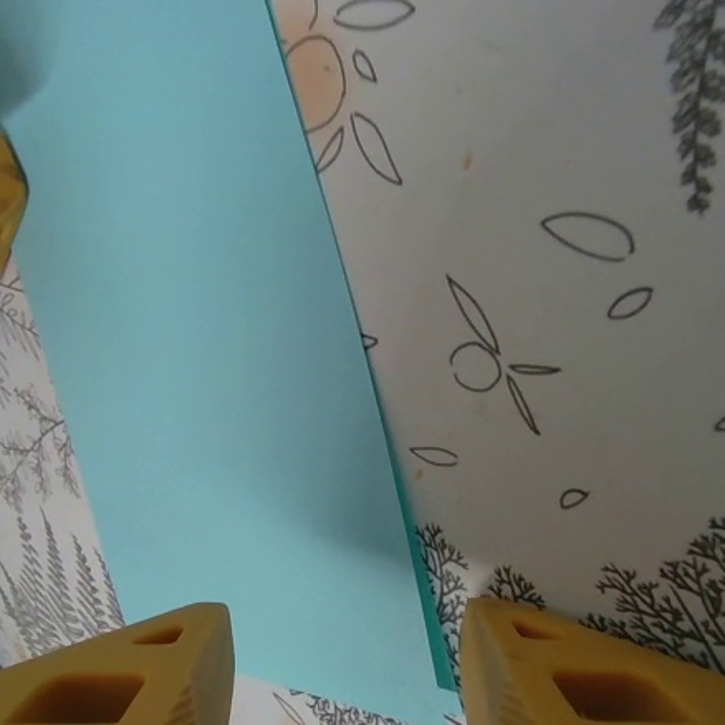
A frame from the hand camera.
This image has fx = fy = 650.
the blue paper at (179, 257) approach depth from the jaw tips (cm): 4.3
the blue paper at (179, 257) offset left or right of the jaws (cm): left 2.9
the blue paper at (179, 257) vert. offset from the gripper axis, wrist cam (cm): up 4.4
